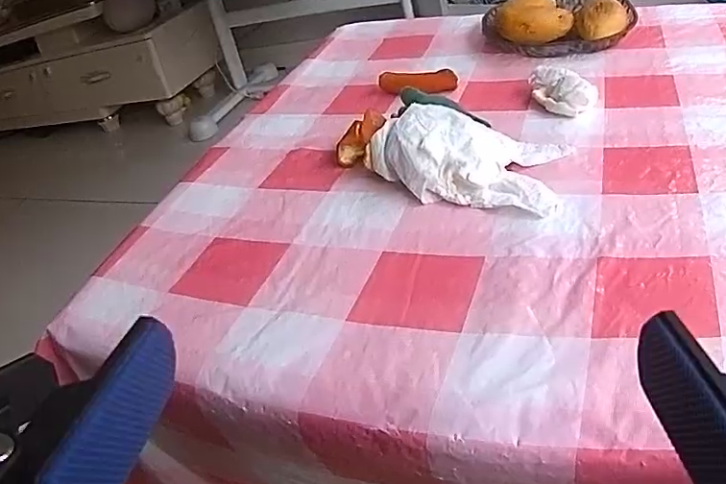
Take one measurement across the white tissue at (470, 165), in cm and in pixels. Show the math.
Real size ~ 11.7 cm
Opposite edges: (375, 134), (554, 194)
Size in pixels = sqrt((554 - 375)**2 + (194 - 134)**2) = 189 px
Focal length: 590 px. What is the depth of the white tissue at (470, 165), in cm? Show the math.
Distance = focal length * real size / size in pixels = 590 * 11.7 / 189 = 36.5 cm
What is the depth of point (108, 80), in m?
1.680
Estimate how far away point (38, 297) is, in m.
1.092
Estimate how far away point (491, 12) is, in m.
0.573
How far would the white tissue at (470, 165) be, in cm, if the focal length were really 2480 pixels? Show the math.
Distance = focal length * real size / size in pixels = 2480 * 11.7 / 189 = 153.5 cm
